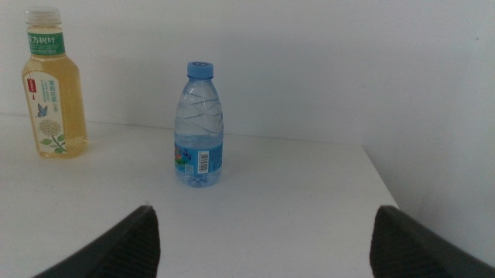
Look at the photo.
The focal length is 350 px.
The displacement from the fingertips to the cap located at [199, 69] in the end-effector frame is 65 mm to the left, 3 mm up and 325 mm forward.
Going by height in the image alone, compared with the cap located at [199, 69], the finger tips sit lower.
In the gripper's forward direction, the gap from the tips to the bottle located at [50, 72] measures 361 mm.
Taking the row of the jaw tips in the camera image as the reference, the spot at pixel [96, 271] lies below it.
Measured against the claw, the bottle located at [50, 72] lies left.
